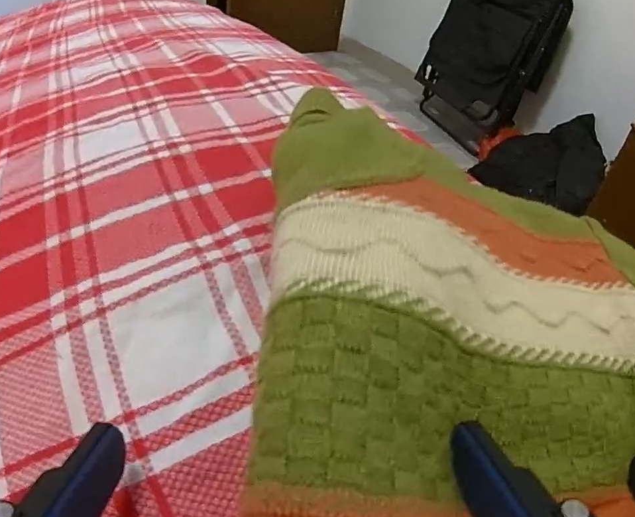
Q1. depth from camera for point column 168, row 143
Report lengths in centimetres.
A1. ~23.7 centimetres

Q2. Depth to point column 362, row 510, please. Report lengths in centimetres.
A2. ~7.3 centimetres

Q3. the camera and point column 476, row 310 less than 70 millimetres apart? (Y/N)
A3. N

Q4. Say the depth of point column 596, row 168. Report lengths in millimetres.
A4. ~1126 millimetres

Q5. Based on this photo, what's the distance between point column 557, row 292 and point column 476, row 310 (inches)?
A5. ~1.8 inches

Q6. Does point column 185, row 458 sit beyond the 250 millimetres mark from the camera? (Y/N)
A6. N

